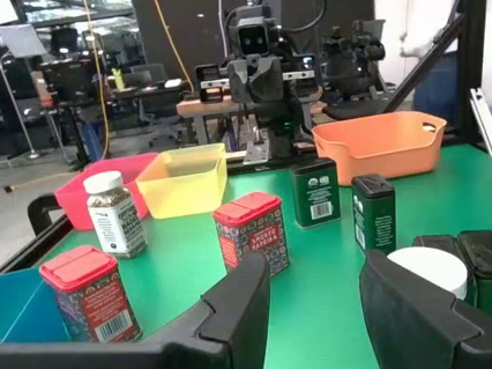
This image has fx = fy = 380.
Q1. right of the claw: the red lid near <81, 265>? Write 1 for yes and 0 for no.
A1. 0

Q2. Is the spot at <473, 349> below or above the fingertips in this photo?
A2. below

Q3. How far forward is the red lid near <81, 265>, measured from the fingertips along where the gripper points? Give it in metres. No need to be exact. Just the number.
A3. 0.22

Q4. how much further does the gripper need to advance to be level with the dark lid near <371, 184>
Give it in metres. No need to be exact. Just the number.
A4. 0.34

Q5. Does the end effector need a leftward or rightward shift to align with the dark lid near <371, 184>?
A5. right

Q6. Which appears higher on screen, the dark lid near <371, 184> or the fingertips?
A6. the dark lid near <371, 184>

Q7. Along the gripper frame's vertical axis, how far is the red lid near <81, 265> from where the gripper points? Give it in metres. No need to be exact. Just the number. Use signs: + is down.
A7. 0.12

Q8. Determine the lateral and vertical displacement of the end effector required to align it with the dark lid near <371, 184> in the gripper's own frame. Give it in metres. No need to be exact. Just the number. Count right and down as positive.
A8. (0.10, 0.08)

